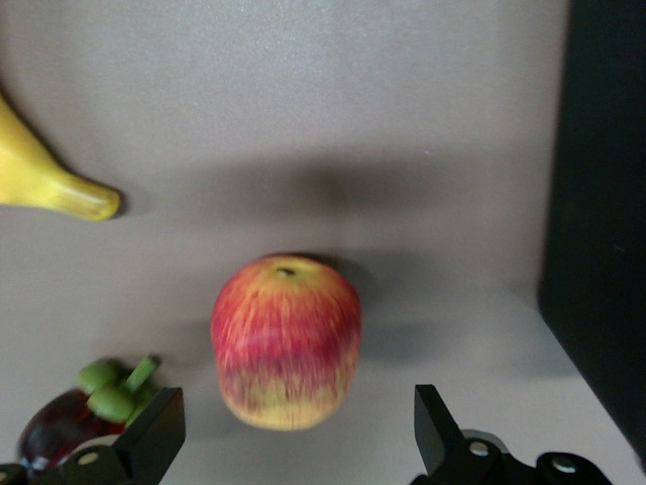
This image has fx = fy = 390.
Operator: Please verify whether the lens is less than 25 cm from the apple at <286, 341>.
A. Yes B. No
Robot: A
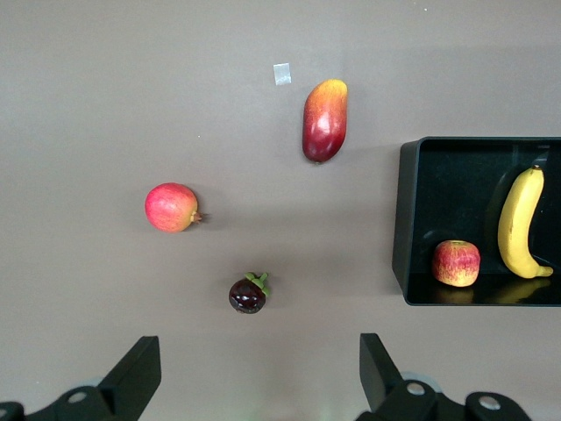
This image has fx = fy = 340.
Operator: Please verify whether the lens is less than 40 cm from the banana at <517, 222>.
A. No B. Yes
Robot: A
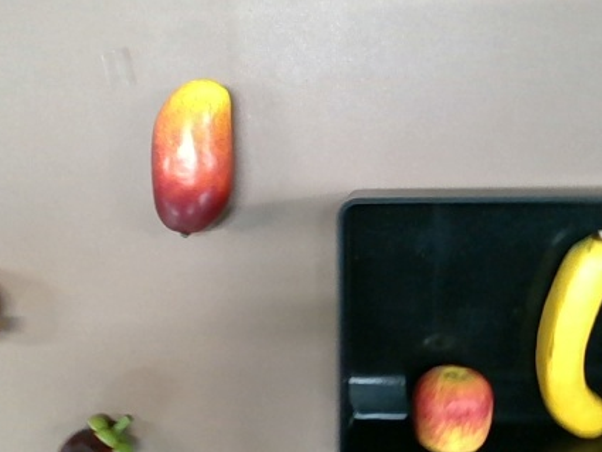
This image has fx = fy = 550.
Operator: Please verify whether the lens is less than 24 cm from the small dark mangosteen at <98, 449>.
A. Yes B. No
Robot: B
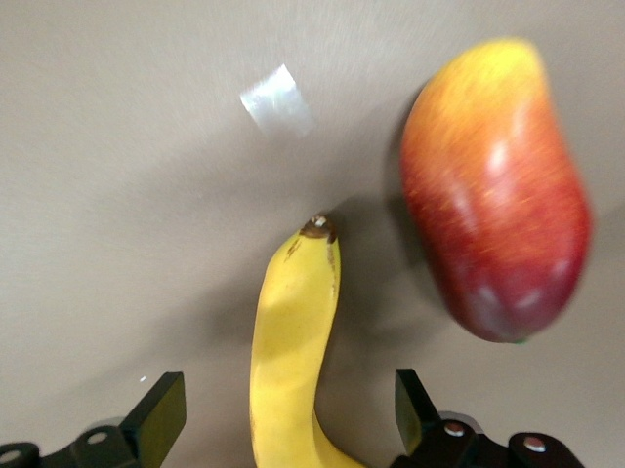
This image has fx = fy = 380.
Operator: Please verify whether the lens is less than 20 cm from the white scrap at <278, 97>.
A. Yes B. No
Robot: A
